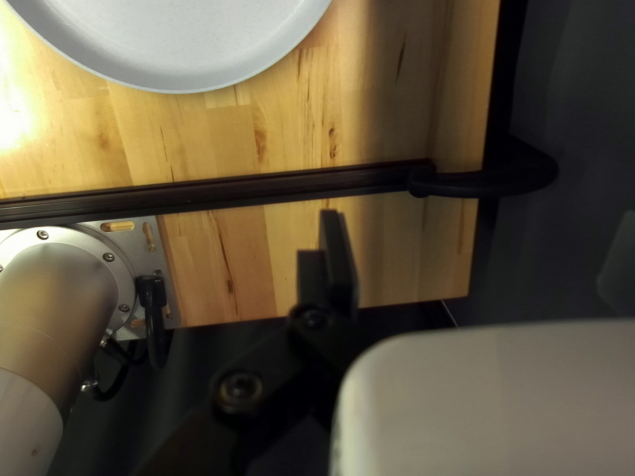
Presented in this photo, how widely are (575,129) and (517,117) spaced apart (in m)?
0.080

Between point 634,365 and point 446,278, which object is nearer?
point 634,365

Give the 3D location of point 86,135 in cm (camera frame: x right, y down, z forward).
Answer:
(-18.2, -8.1, 35.6)

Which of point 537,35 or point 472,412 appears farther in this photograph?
point 537,35

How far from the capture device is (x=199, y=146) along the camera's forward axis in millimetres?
372

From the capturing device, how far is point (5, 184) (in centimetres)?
36.6

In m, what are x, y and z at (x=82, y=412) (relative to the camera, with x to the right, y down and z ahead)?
(-0.259, 0.192, 0.497)

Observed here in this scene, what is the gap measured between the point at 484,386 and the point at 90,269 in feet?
1.204

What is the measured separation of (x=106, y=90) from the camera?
1.124 ft

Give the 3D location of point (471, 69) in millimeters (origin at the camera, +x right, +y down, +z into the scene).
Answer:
(118, -131, 371)

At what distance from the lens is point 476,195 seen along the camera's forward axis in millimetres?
362

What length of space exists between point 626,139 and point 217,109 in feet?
1.023

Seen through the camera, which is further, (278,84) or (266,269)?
(266,269)

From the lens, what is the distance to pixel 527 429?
0.213 ft

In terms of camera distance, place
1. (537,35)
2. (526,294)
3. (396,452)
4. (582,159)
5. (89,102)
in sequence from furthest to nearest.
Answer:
(526,294) → (537,35) → (582,159) → (89,102) → (396,452)

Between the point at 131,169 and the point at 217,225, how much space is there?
8.5 centimetres

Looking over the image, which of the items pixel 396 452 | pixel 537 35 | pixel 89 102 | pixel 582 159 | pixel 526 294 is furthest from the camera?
pixel 526 294

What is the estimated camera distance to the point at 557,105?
1.408ft

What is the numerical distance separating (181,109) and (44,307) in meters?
0.176

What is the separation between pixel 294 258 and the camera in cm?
43.0

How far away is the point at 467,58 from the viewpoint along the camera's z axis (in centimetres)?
36.6

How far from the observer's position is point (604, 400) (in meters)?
0.069

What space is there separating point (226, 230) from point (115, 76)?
15.2 centimetres
